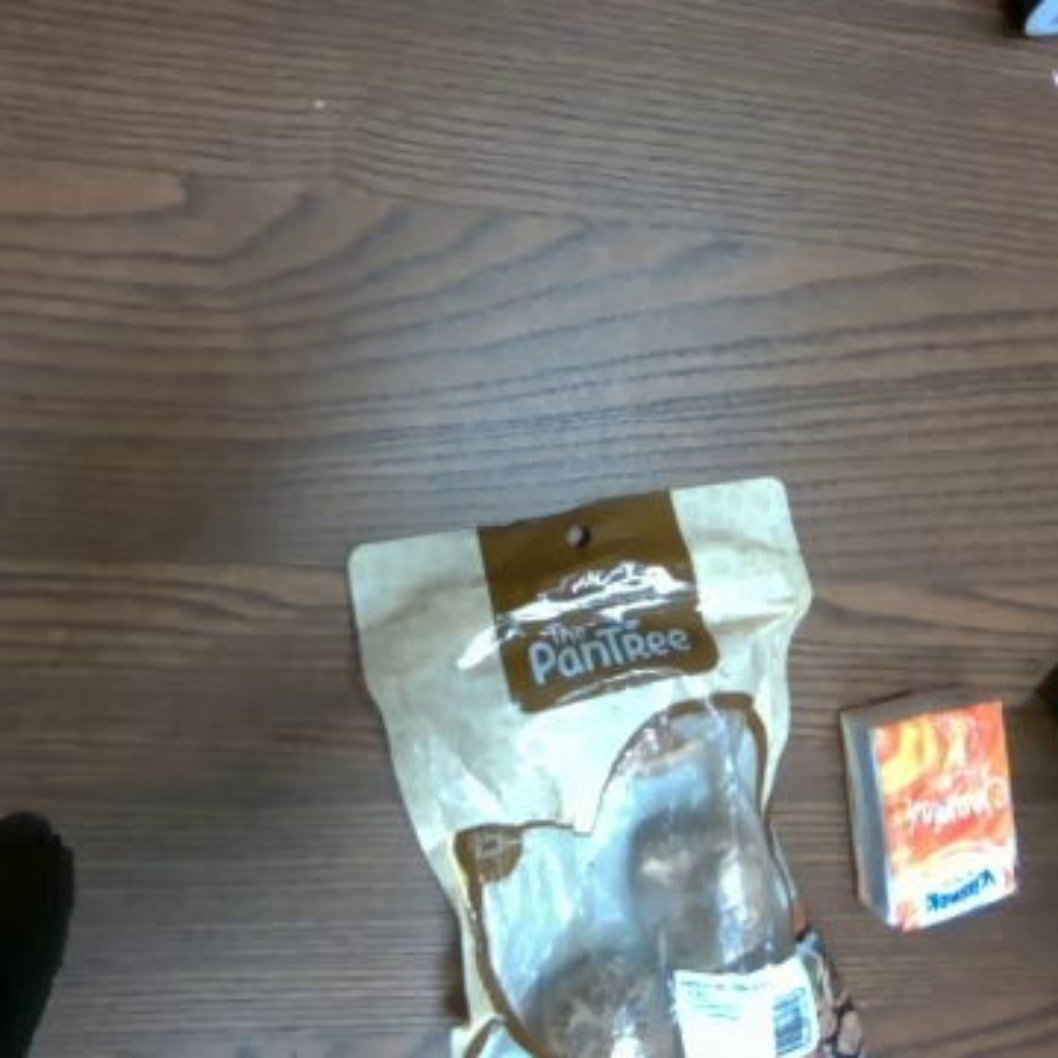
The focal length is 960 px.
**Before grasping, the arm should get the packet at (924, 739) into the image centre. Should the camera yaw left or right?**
right

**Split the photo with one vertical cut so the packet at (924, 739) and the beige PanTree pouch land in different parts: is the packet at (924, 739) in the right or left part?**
right

